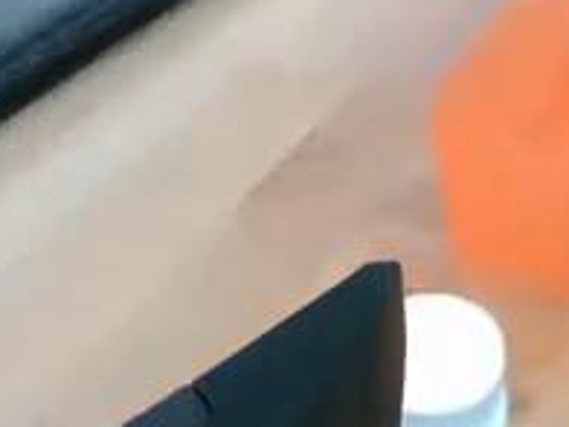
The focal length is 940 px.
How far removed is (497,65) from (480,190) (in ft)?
0.228

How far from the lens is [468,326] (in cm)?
24.8

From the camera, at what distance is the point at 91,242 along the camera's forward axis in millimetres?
380

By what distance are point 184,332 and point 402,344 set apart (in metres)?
0.248

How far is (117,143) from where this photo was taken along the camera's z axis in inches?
16.63

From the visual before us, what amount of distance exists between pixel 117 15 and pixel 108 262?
0.492 feet

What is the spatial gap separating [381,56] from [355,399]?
0.383 m

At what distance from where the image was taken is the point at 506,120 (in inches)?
15.77

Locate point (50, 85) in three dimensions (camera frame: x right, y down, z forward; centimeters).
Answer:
(-9.9, -5.8, 45.0)

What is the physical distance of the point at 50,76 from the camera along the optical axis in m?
0.448

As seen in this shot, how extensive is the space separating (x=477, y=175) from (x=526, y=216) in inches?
0.88

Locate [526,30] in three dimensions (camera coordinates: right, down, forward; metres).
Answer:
(0.101, -0.076, 0.382)

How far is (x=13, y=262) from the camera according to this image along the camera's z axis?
376mm

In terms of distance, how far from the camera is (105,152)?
0.418m

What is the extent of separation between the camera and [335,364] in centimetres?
8.1

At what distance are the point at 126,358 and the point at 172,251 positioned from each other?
1.94 inches

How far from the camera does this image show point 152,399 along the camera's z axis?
12.84 inches

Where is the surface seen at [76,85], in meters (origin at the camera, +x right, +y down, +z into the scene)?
(-0.089, -0.058, 0.454)
